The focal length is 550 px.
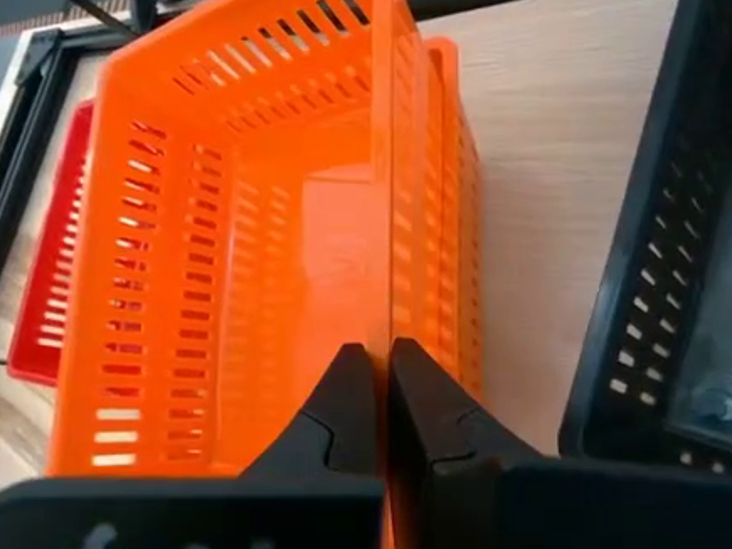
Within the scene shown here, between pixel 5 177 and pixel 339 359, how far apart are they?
22.70 inches

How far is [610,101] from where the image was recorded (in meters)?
0.221

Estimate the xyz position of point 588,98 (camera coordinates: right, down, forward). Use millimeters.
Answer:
(88, -70, 226)

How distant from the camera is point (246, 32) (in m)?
0.165

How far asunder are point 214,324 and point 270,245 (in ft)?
0.120

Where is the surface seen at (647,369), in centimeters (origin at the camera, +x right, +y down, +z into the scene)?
(7.6, 2.6, 15.7)

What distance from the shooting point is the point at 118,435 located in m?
0.168

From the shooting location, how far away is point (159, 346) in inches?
7.26

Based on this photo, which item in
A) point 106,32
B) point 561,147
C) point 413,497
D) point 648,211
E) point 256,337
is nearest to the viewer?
point 413,497

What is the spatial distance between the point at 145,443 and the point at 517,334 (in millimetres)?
143

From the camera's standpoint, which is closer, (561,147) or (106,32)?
(561,147)

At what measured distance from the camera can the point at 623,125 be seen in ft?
0.710

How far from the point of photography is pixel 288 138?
20.1 cm

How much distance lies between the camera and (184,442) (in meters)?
0.185

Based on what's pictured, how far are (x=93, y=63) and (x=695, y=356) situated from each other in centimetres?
54.2

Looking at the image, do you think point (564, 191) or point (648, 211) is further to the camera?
point (564, 191)

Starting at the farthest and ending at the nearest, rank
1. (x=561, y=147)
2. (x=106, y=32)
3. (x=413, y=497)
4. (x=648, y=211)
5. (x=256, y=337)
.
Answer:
(x=106, y=32) → (x=561, y=147) → (x=256, y=337) → (x=648, y=211) → (x=413, y=497)

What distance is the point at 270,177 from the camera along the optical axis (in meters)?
0.203

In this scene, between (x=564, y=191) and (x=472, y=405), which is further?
(x=564, y=191)

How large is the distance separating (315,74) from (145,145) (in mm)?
66

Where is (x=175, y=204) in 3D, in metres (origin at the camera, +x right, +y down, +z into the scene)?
(-0.070, -0.026, 0.195)

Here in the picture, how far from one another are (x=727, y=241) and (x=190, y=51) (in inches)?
7.30

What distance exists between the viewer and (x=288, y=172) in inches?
7.84
